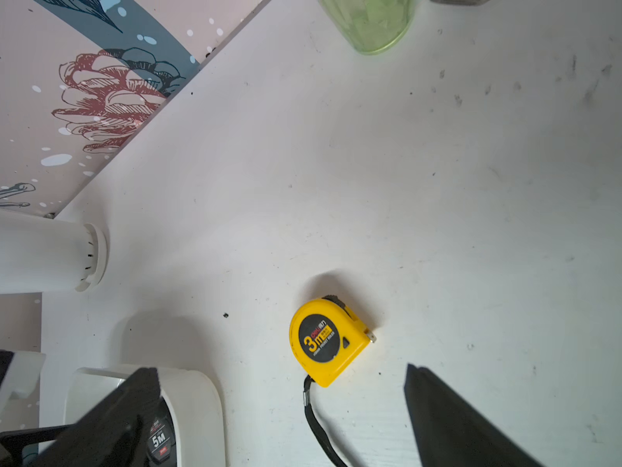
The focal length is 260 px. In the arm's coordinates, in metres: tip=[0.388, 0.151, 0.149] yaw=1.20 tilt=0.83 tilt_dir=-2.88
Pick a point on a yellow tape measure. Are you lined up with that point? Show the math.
Yellow tape measure: at (329, 336)
Where the gripper would land if lowered straight down: (375, 327)
Gap right in the image ≈ -0.030 m
Gap up in the image ≈ -0.006 m
Image right, in the arm's axes = (cos(yaw), sin(yaw)) = (cos(1.20), sin(1.20)) = (0.362, 0.932)
Image up, in the arm's axes = (-sin(yaw), cos(yaw)) = (-0.932, 0.362)
Move = gap right × image right + gap up × image up = -0.030 × (0.362, 0.932) + (-0.006) × (-0.932, 0.362) = (-0.005, -0.030) m
New position = tip + move = (0.388, 0.151) + (-0.005, -0.030) = (0.383, 0.121) m
Length of the move = √((-0.005)² + (-0.030)²) = 0.030 m
Lined up (within 0.02 m)? 0.030 ≥ 0.02, so no
